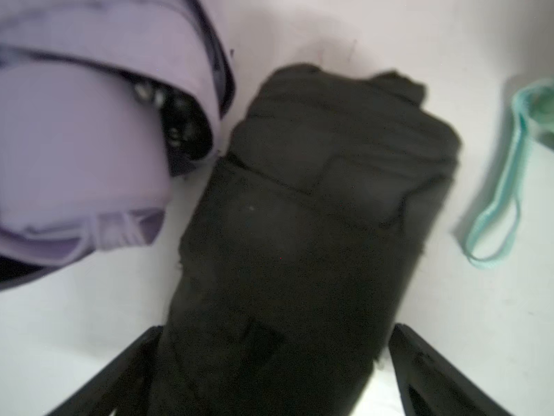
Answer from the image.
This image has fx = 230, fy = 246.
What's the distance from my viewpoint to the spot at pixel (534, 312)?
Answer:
9.7 centimeters.
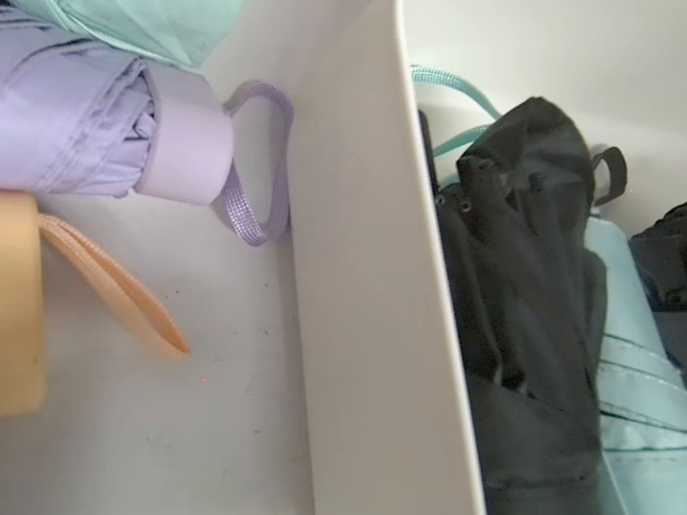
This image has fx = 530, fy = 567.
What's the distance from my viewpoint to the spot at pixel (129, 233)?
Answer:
16.1 centimeters.
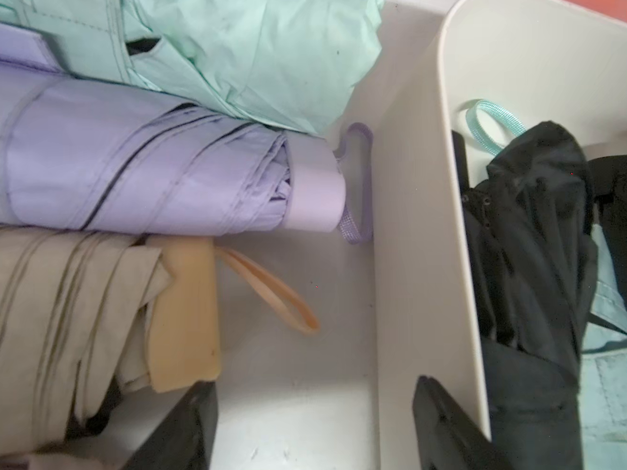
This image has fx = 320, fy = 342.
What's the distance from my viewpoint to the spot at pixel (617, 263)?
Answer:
18.3 centimeters.
